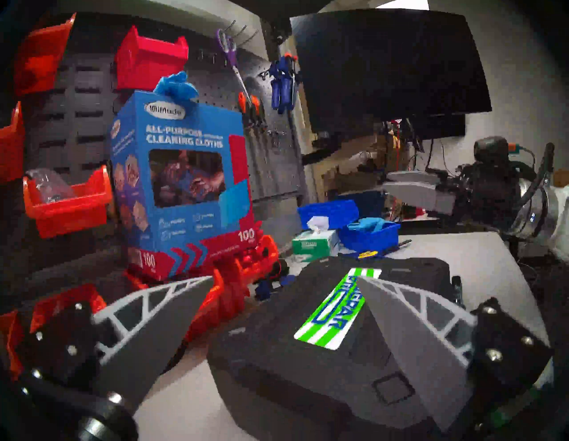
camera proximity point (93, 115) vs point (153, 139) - Point (153, 139)
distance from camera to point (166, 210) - 263 millimeters
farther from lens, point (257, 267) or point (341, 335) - Point (257, 267)
